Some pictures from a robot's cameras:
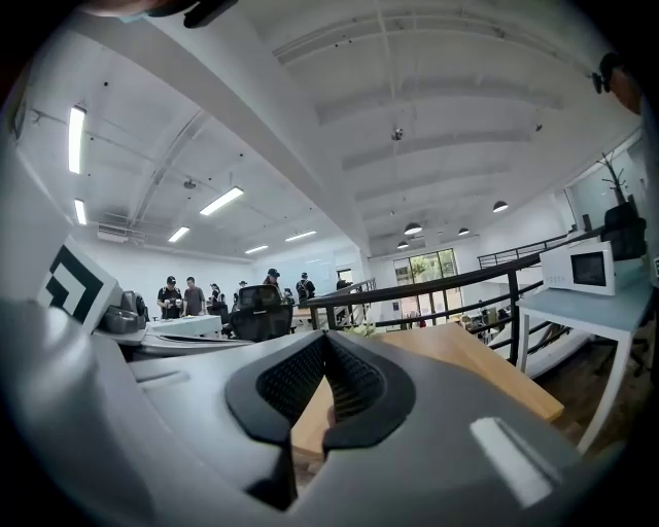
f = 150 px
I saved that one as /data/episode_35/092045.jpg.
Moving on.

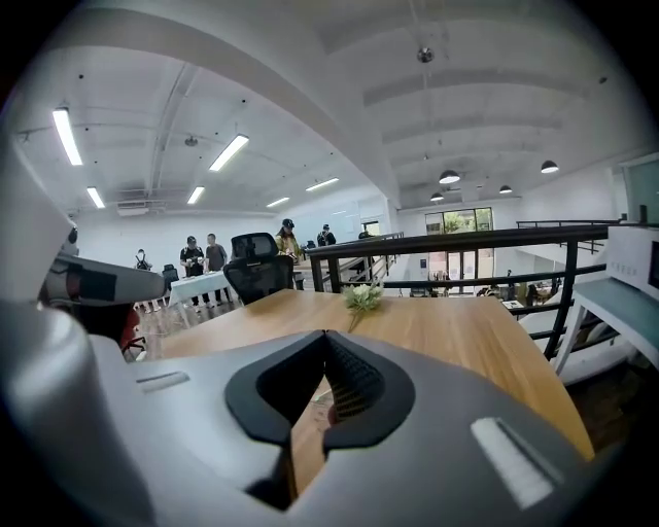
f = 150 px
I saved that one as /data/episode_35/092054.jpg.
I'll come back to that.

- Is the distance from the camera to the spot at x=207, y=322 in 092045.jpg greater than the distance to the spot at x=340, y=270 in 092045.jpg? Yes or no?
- No.
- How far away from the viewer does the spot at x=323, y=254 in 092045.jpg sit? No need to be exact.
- Approx. 632 cm.
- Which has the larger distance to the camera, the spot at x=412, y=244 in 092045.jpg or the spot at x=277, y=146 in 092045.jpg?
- The spot at x=412, y=244 in 092045.jpg.
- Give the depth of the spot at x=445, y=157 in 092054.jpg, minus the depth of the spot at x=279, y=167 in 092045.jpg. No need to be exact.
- 276 cm.
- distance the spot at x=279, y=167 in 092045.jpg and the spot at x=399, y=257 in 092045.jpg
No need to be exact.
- Approx. 623 cm.
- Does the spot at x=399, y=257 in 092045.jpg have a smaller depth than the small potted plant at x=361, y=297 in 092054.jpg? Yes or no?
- No.
